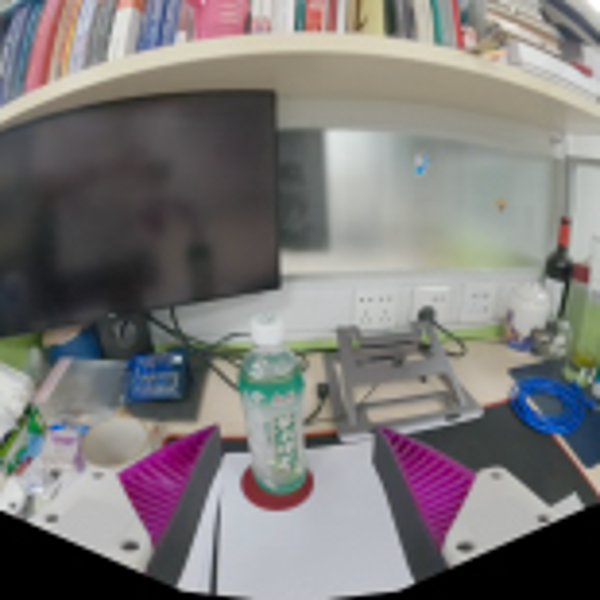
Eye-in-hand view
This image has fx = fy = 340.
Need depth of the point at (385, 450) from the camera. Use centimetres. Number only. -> 13.0
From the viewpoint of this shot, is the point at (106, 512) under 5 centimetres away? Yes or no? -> No
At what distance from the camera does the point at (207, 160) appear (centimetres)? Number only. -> 44.0
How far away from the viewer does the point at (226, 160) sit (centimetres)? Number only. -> 45.0
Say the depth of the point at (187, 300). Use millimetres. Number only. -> 511
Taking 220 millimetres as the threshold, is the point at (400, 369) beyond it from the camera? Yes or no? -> Yes
